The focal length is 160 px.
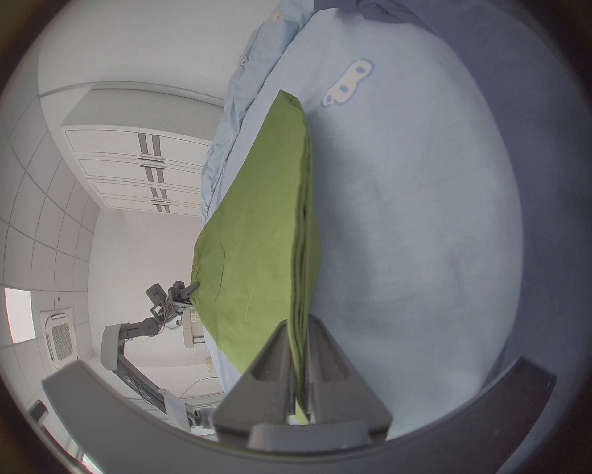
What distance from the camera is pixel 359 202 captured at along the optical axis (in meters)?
0.083

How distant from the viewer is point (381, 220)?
7.2cm

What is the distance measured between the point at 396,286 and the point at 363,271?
0.019m

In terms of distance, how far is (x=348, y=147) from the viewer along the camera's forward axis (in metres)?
0.091

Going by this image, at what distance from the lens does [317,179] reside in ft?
0.375

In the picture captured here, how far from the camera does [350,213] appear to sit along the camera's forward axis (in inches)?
3.46

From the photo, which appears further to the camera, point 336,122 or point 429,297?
point 336,122

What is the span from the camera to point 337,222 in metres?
0.095

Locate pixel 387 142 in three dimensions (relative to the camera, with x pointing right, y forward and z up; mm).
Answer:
(49, 69, 50)

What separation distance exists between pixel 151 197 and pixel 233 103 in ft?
6.532

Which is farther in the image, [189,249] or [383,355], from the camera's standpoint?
[189,249]

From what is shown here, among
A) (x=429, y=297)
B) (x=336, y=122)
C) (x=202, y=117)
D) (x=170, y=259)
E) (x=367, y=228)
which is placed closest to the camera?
(x=429, y=297)

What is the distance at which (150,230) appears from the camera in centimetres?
193.6

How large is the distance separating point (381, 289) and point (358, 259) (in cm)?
2.0

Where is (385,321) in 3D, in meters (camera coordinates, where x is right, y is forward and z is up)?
(0.043, 0.064, -0.040)

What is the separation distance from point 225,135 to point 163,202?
1.954m

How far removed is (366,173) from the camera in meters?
0.080

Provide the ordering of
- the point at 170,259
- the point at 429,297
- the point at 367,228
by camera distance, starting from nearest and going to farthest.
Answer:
the point at 429,297, the point at 367,228, the point at 170,259

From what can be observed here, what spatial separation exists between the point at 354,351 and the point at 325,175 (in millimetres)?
112

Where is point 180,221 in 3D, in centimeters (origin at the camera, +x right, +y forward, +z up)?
(-184.8, 222.5, 25.5)

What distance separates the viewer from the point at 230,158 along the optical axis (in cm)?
49.5

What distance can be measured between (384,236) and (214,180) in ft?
2.778

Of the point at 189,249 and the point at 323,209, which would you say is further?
the point at 189,249
